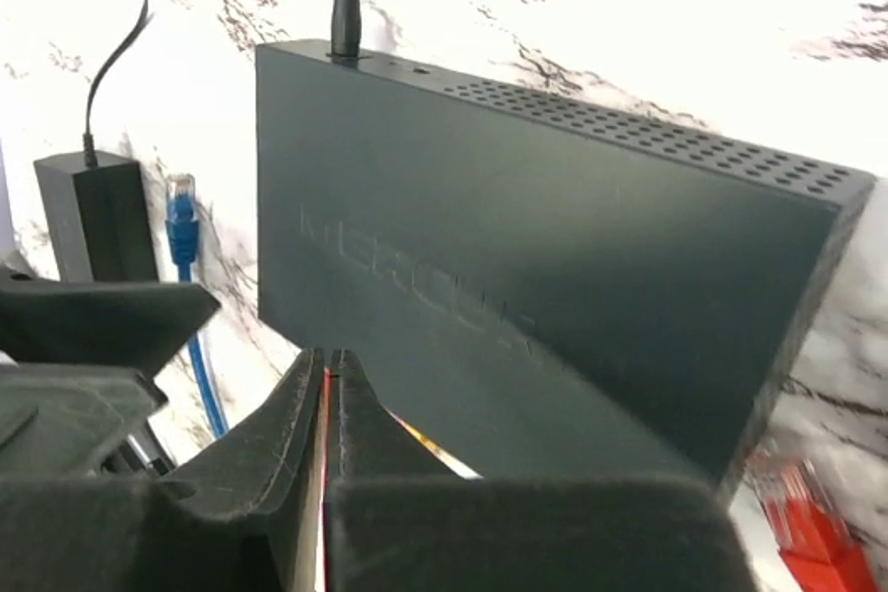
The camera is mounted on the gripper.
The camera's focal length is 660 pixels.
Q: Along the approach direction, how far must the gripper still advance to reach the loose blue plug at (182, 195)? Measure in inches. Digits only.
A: 5.7
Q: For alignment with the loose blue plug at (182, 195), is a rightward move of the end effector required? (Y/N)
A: N
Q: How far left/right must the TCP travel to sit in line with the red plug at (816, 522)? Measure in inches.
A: right 4.0
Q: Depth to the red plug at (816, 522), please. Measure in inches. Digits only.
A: 5.3
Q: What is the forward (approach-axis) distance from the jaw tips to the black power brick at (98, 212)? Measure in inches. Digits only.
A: 6.3
